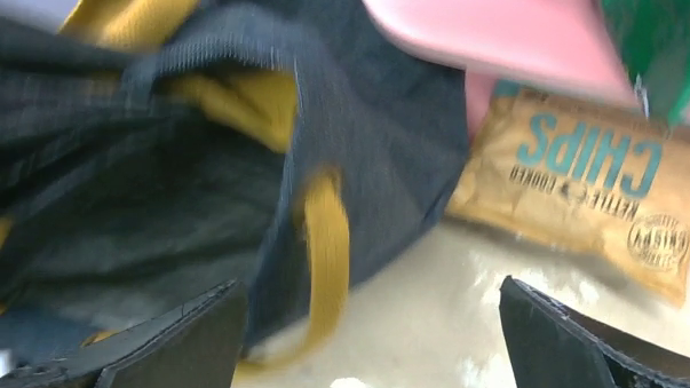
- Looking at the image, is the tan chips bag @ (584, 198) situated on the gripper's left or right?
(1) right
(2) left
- 1
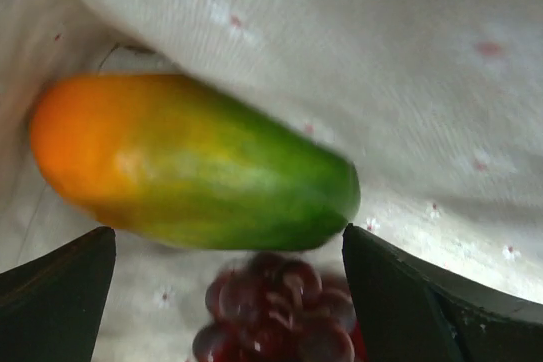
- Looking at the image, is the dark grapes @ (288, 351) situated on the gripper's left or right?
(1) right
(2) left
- 1
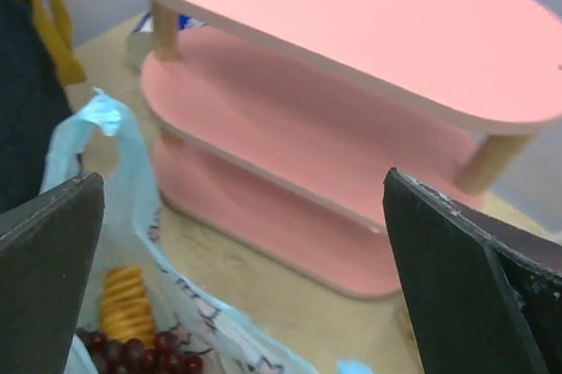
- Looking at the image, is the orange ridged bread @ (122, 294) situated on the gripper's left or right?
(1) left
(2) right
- 1
